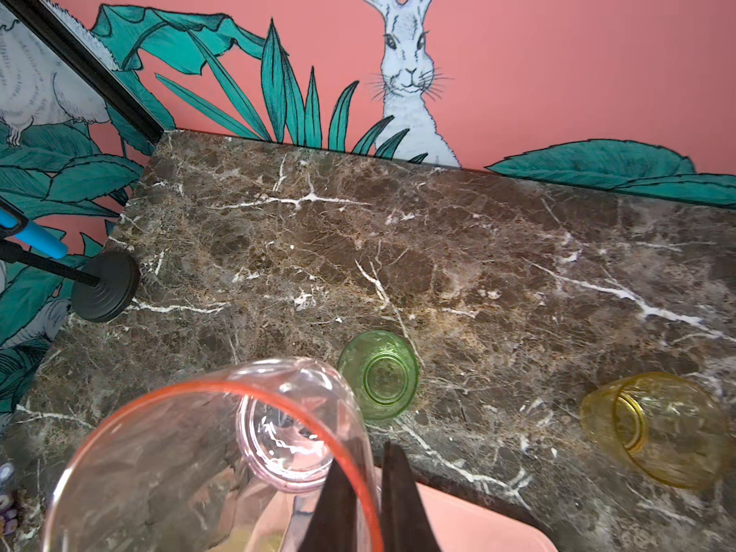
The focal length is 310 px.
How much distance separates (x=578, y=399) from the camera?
350mm

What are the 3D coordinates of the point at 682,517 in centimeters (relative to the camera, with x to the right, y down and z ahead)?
(31.2, 22.3, 30.1)

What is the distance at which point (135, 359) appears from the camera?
0.465m

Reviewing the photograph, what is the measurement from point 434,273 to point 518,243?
0.389ft

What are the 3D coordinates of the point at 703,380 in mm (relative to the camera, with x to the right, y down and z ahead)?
(364, 106, 336)

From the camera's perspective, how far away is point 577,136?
0.391m

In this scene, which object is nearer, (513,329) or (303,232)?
(513,329)

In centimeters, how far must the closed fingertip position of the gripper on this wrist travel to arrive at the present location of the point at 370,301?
33.9

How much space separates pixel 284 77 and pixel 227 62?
0.282 ft

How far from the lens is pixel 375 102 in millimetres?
436

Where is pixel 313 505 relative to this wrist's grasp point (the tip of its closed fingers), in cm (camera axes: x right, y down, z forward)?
(-2.2, 4.1, 4.0)

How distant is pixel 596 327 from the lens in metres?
0.372

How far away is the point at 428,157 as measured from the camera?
1.627 feet

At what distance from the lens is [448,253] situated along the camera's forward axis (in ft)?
1.425

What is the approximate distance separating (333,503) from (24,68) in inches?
28.49

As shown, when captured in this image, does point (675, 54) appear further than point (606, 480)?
No

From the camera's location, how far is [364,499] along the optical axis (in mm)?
69

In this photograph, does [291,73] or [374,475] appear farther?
[291,73]

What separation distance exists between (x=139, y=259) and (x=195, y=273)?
11.9 cm

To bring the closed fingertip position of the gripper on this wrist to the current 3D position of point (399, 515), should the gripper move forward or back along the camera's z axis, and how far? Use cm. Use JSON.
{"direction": "back", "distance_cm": 3.0}

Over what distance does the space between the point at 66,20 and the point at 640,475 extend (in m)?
0.928

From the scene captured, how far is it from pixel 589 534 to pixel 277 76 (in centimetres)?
63.5

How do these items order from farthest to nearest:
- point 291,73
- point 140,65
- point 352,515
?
point 140,65 → point 291,73 → point 352,515

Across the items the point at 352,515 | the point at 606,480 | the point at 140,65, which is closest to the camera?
the point at 352,515

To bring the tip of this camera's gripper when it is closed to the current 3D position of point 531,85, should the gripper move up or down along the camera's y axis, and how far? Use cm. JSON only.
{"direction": "up", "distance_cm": 25.2}

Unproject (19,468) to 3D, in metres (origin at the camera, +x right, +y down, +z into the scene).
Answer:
(-0.511, 0.262, 0.439)

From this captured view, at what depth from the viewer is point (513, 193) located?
446 mm
